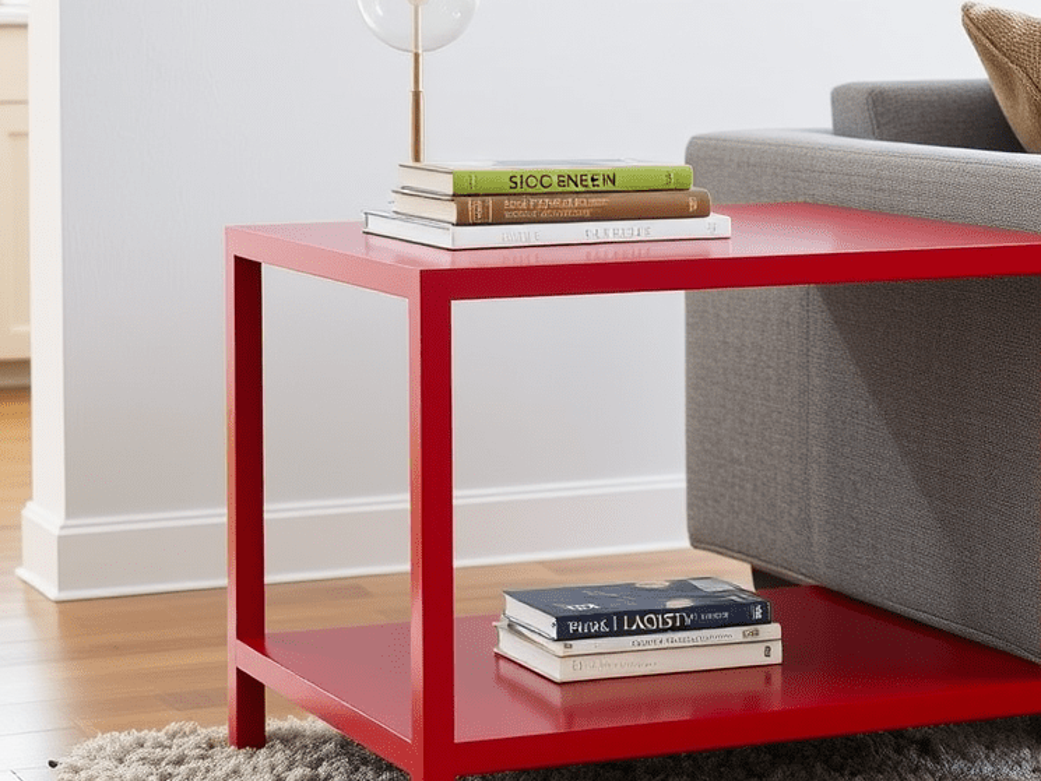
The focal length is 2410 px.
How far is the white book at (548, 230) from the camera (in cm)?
227.9
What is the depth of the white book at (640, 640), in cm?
235.9
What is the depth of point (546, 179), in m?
2.291
